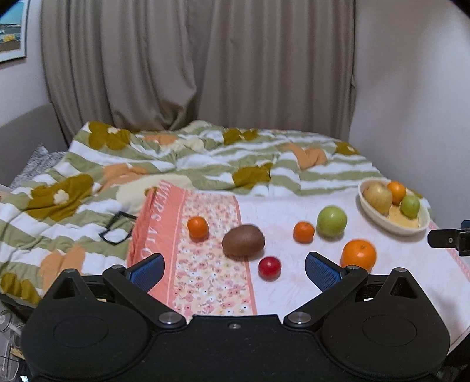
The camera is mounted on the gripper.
Does the red fruit at (268, 267) measure less than 0.02 m from side to side? Write 1 for yes and 0 for no.
0
